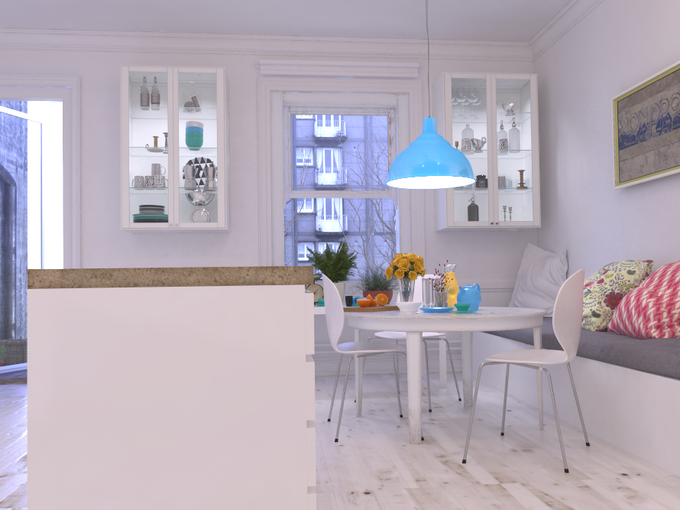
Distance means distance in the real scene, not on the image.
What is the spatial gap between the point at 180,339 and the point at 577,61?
15.1 feet

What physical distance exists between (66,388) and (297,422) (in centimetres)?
53

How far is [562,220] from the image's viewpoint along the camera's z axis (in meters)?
5.55

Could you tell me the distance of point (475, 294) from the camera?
150 inches

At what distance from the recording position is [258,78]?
5905mm

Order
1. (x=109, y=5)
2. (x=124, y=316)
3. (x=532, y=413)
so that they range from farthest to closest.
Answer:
1. (x=109, y=5)
2. (x=532, y=413)
3. (x=124, y=316)

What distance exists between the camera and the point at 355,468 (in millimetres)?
2907

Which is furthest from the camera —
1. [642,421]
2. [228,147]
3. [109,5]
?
[228,147]

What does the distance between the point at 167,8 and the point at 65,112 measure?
1.33 metres

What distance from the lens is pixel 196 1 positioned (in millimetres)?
5165

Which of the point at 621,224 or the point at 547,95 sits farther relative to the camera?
the point at 547,95

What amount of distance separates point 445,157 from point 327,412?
1.70m

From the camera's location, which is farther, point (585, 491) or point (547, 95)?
point (547, 95)

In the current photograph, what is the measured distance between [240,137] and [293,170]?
0.55m

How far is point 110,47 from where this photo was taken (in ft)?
19.0

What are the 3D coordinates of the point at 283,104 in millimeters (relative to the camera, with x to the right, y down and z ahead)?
(-493, -1325, 5987)

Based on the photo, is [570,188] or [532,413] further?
[570,188]

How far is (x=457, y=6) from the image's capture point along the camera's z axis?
5277 mm

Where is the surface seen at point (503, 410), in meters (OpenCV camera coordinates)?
(0.84, 0.79, 3.43)

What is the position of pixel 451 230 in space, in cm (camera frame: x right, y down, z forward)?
(98, -21, 593)

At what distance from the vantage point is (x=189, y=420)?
1.58 m

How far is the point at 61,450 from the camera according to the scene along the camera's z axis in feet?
5.10

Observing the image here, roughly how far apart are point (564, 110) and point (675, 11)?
5.20 ft
